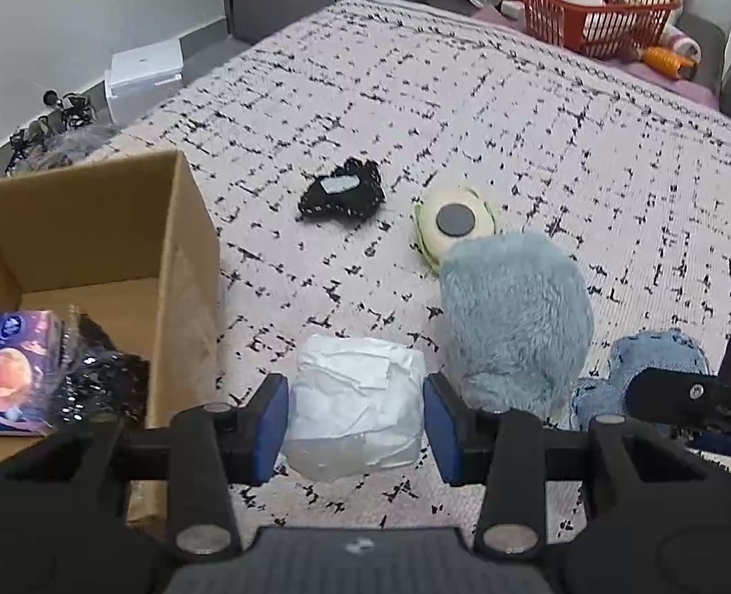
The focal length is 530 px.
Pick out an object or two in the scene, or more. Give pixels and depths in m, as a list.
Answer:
- woven bedspread (610, 158): 0.405 m
- glossy printed pack (12, 379): 0.245 m

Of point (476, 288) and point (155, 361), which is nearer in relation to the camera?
point (155, 361)

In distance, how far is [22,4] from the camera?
929 mm

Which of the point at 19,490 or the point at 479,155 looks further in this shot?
the point at 479,155

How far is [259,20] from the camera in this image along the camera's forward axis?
144.8cm

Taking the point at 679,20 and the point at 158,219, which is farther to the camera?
the point at 679,20

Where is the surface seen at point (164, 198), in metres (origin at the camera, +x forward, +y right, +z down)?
(0.280, -0.114, -0.055)

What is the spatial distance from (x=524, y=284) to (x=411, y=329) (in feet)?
0.297

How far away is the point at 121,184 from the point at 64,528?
0.252 meters

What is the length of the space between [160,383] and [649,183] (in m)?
0.394

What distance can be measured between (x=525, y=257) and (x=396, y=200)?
0.520ft

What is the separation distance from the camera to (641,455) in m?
0.083

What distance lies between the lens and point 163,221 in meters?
0.290

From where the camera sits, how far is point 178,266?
0.225 meters

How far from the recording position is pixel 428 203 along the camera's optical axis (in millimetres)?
334

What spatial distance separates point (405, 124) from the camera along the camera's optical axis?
42.4 centimetres

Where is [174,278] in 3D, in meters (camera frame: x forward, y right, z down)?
(0.216, -0.082, -0.007)

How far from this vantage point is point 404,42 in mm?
506
